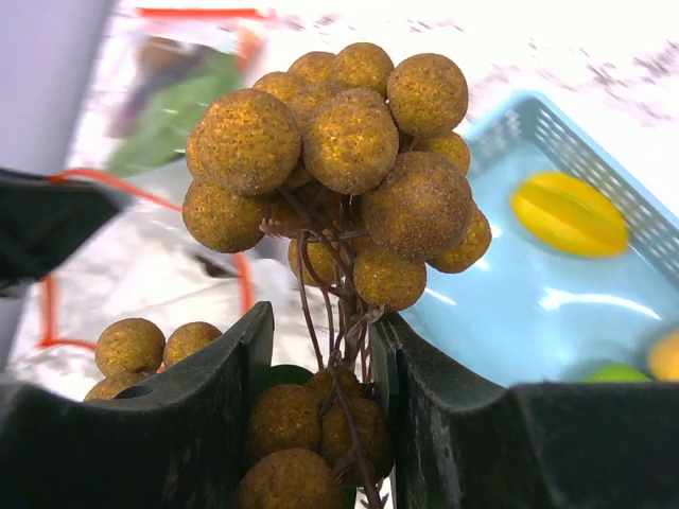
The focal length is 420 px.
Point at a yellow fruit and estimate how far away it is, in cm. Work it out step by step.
Location: (557, 207)
Endpoints: (520, 185), (625, 248)
Size in the image = √((625 - 520)² + (248 - 185)²) = 122 px
True size ≈ 9.6 cm
Depth = focal length · true size / size in the image = 420 · 9.6 / 122 = 33.0 cm
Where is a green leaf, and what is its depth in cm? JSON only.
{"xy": [175, 108], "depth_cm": 48.6}
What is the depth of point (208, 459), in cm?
7.1
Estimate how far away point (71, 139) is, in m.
0.691
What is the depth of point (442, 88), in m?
0.106
